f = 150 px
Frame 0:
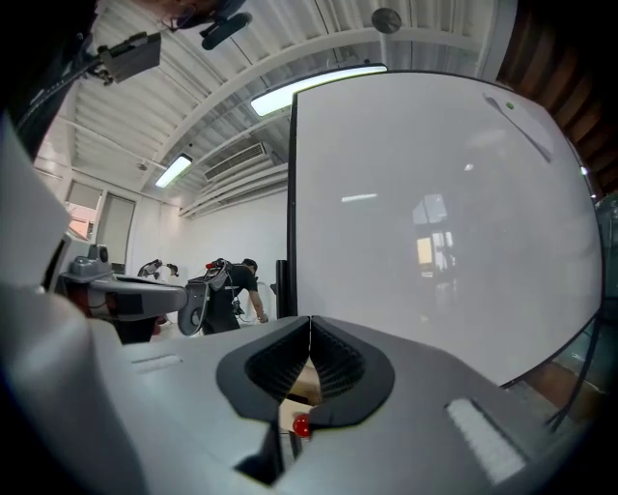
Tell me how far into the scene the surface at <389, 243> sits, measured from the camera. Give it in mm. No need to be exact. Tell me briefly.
The depth is 226 mm.

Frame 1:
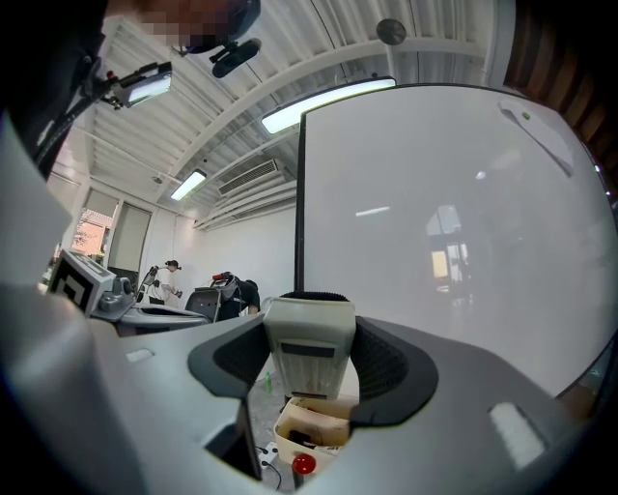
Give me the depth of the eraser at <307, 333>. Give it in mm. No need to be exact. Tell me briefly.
It's 74 mm away.

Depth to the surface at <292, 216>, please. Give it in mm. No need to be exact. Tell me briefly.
The camera is 2343 mm from the surface at <292, 216>.

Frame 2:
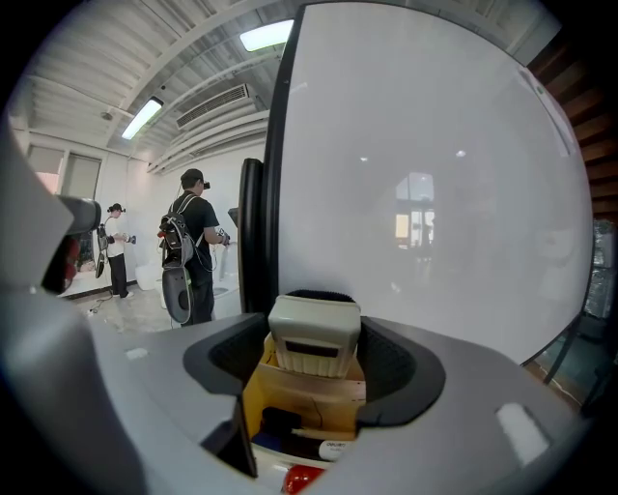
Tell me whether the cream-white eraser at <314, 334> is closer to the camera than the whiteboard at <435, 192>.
yes

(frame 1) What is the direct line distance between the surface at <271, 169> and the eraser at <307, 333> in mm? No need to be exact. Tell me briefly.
Best guess: 2082 mm.

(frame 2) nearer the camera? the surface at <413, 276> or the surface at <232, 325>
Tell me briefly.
I'd say the surface at <232, 325>.

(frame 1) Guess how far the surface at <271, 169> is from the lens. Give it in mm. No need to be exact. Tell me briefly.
Approximately 1793 mm.

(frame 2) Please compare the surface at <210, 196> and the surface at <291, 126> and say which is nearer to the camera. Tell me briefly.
That would be the surface at <291, 126>.

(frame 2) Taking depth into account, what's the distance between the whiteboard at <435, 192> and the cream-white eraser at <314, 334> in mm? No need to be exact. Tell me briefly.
Best guess: 155 mm.

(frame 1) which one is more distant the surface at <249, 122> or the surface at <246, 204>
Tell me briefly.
It would be the surface at <246, 204>.

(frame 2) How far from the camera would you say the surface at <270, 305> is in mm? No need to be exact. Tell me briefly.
Its depth is about 141 mm.

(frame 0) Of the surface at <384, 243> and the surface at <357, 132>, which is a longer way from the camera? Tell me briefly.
I think the surface at <357, 132>.

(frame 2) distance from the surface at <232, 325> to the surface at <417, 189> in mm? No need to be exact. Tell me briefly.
Just about 172 mm.

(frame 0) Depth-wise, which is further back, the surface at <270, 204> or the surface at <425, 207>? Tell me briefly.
Looks like the surface at <270, 204>.

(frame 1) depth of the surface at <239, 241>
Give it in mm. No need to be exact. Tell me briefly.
Roughly 2727 mm from the viewpoint.

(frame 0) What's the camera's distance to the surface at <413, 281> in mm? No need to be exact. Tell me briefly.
The surface at <413, 281> sits about 204 mm away.

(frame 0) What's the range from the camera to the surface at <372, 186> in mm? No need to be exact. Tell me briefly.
The depth is 246 mm.

